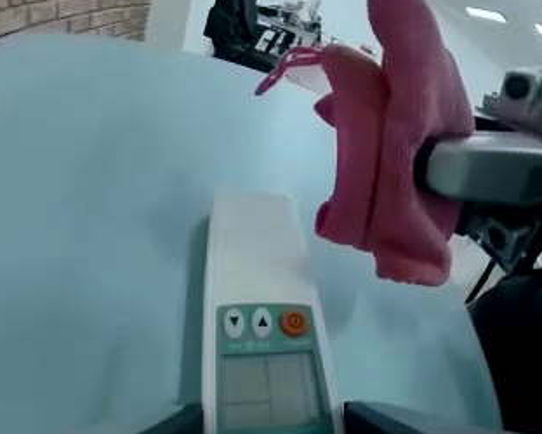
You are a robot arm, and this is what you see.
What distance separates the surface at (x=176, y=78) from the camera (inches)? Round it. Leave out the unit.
14
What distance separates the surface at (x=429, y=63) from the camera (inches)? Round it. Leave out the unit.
3
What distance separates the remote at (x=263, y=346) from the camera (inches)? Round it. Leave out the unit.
4
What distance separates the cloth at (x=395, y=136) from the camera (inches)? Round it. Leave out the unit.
4
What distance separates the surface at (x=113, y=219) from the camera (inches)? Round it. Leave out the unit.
6
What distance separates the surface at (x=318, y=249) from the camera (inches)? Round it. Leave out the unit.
7
